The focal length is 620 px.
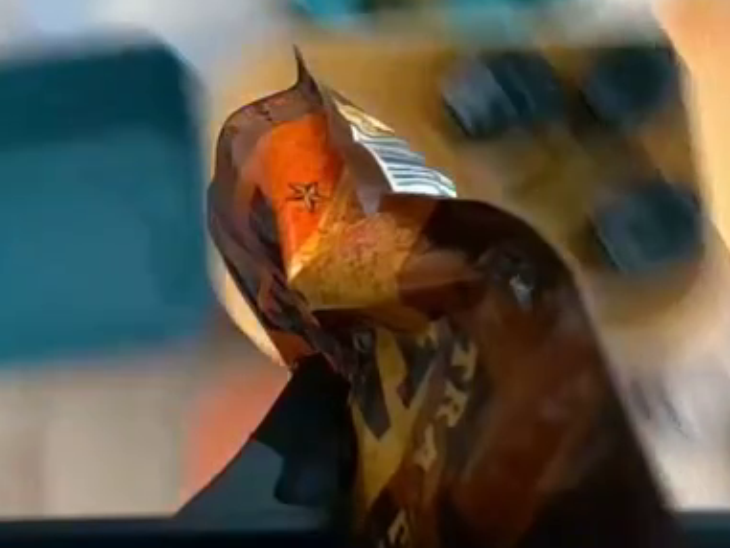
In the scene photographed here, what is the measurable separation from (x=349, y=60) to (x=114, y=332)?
0.187 meters

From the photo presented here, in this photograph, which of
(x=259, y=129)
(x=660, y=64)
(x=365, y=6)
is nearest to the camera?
(x=259, y=129)

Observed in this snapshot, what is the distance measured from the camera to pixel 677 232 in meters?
0.250

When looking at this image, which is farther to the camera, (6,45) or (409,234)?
(6,45)

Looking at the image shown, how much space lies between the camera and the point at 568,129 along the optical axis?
0.854 ft

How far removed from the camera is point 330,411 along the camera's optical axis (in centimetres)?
8.2

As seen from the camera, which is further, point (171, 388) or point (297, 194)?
point (171, 388)

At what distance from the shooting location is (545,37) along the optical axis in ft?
0.859

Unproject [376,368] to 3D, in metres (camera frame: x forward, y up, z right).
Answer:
(0.079, -0.012, 0.001)

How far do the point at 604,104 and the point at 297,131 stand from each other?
0.193 metres

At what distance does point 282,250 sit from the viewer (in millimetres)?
92

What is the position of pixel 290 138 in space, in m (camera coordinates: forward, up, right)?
(0.102, 0.022, -0.012)

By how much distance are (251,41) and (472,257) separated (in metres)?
0.324

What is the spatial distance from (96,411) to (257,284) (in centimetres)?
27.2

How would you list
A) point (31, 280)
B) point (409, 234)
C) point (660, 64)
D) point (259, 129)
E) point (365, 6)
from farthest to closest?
point (365, 6)
point (31, 280)
point (660, 64)
point (259, 129)
point (409, 234)

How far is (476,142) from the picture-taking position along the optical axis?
0.834ft

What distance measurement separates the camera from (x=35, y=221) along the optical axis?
0.334 meters

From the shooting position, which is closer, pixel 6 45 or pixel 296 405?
pixel 296 405

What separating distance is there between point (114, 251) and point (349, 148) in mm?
278

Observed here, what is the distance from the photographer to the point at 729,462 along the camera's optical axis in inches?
13.37

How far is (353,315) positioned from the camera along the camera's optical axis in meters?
0.082

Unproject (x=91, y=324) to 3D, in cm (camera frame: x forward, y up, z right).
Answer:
(32.5, -2.8, -14.9)

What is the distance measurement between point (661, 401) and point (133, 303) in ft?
0.931
